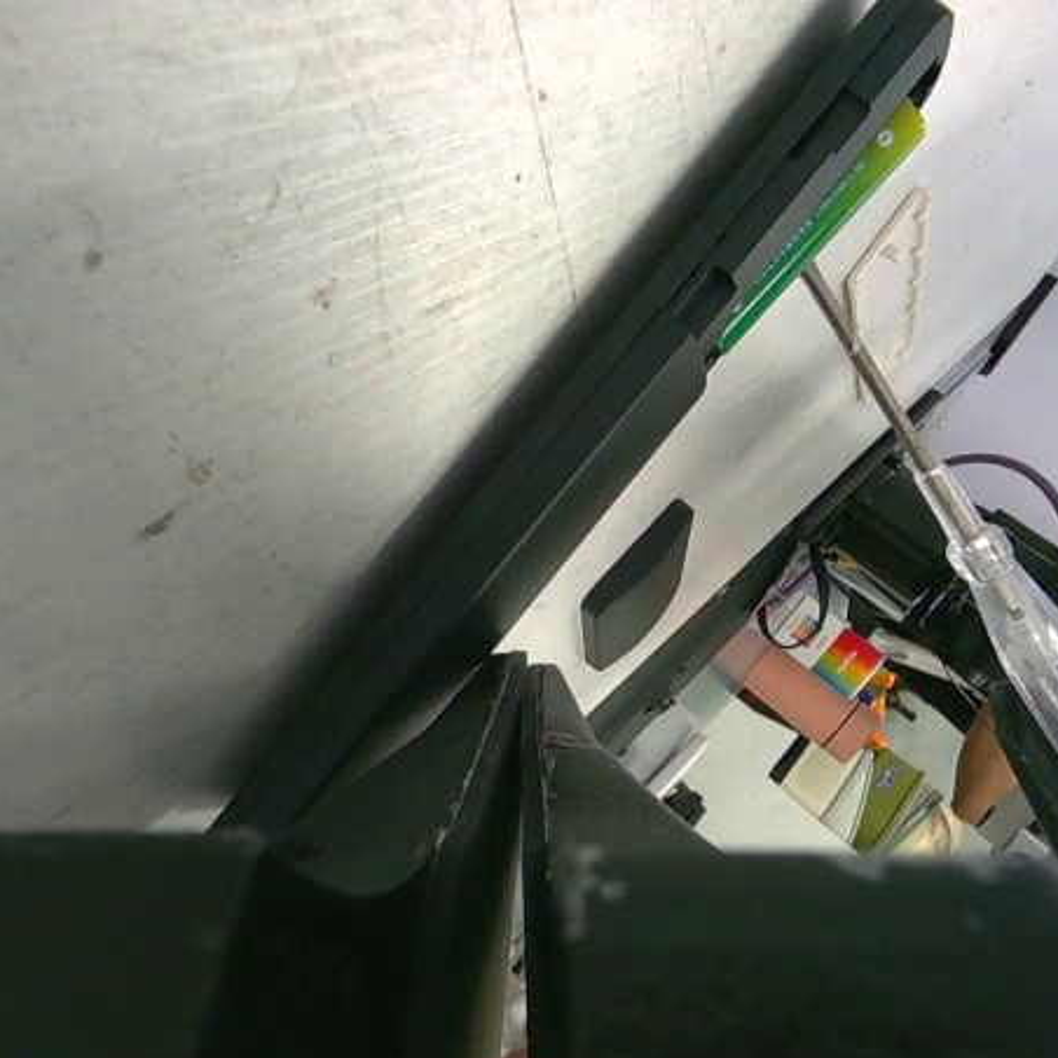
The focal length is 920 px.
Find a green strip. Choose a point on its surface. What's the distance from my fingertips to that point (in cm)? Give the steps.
Where the fingertips would meet: at (521, 678), depth ≈ 14.9 cm
Green strip: at (902, 129), depth ≈ 13.0 cm
Ahead = object depth - fingertip depth = 13.0 - 14.9 = -1.9 cm
Right of the fingertips ≈ 5.5 cm
Down from the fingertips ≈ -8.0 cm
Straight-line distance = √(ahead² + right² + down²) = √((-1.9)² + 5.5² + (-8.0)²) = 9.9 cm
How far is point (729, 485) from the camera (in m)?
0.270
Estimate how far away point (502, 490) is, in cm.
12.4
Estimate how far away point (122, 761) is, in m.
0.105
